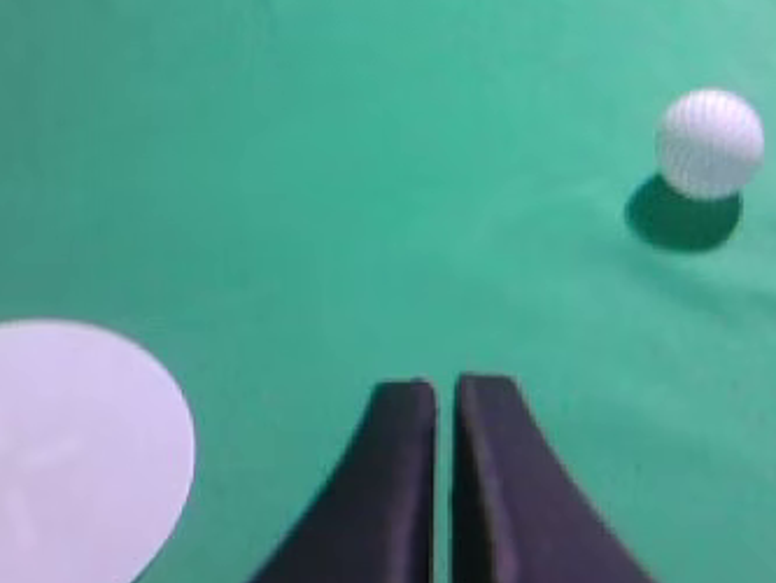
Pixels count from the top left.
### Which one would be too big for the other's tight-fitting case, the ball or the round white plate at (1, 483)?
the round white plate

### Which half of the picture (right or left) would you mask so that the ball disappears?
right

